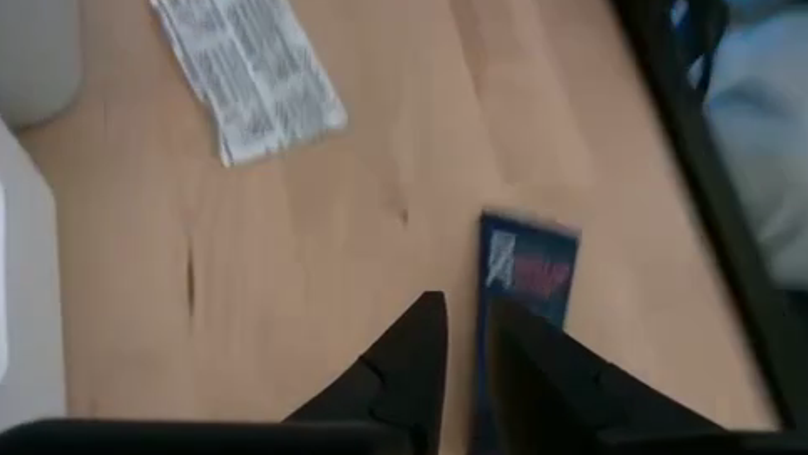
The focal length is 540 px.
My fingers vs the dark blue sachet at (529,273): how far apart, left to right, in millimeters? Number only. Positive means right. 37
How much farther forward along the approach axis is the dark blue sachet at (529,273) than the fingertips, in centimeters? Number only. 11
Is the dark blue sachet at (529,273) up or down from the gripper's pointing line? down
